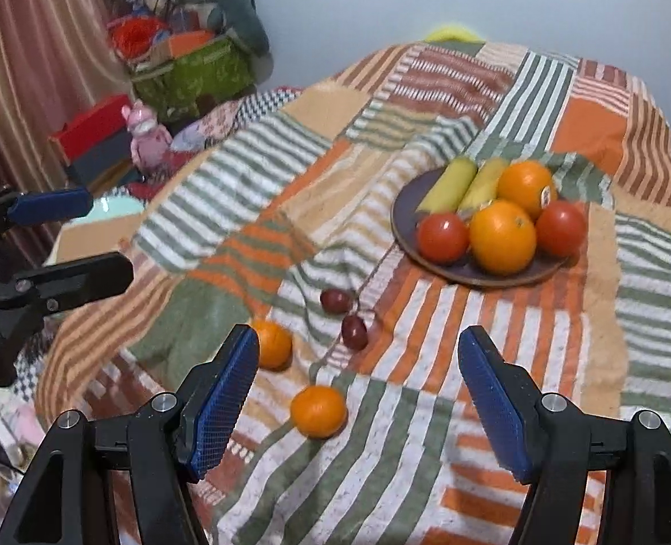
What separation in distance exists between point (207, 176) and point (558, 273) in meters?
0.419

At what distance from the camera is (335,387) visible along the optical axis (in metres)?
0.223

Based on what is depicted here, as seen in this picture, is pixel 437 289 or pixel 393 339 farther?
pixel 437 289

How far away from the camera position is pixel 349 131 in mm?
505

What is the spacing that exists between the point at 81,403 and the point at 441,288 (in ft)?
1.124

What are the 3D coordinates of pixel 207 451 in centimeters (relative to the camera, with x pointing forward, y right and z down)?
(6.8, -2.9, 4.0)

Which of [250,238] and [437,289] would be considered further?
[250,238]

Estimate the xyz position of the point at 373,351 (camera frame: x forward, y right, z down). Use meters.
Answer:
(0.255, 0.028, 0.058)

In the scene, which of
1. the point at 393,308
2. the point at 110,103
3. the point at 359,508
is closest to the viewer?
the point at 359,508

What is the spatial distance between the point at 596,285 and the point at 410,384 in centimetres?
19.1

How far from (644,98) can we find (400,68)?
49.4cm

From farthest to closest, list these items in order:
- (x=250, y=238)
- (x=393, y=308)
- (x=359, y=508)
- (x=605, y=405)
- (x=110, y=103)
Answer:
(x=110, y=103) → (x=250, y=238) → (x=393, y=308) → (x=605, y=405) → (x=359, y=508)

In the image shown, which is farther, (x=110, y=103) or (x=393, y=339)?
(x=110, y=103)

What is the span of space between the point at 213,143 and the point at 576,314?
3.204 ft

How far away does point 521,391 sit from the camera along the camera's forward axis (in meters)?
0.076

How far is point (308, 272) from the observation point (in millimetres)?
335

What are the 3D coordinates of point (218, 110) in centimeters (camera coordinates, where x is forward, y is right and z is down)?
(103.8, -39.6, -52.7)

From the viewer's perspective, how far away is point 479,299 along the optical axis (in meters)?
0.264

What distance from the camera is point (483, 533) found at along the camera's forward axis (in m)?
0.132

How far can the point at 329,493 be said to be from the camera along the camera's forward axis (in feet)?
0.551

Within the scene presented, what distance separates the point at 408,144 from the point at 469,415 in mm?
342

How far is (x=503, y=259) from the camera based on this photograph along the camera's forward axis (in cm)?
26.5

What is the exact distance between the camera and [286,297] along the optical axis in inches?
11.65
